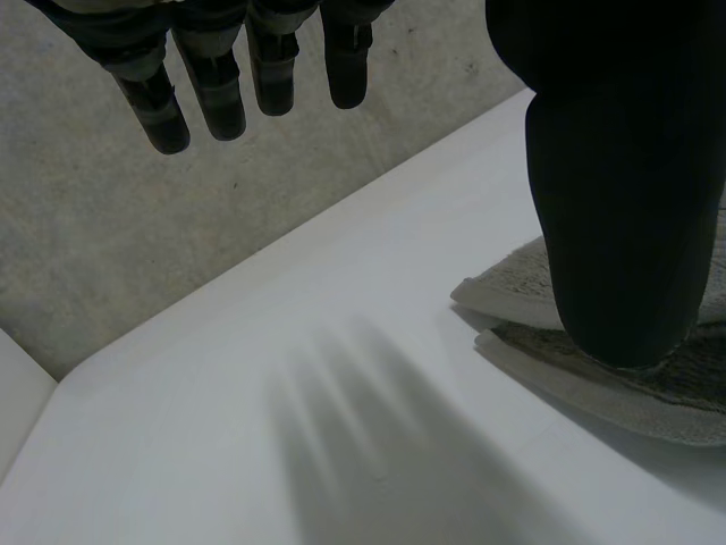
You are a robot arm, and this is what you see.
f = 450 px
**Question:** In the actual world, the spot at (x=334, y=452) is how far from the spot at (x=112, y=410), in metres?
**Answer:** 0.301 m.

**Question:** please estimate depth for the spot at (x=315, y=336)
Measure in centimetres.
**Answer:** 38.0 cm.

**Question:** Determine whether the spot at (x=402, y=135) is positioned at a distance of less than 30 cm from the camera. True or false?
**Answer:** False.

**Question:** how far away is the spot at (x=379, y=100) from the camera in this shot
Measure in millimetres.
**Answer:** 684 mm.

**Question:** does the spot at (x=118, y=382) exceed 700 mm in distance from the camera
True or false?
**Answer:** False.

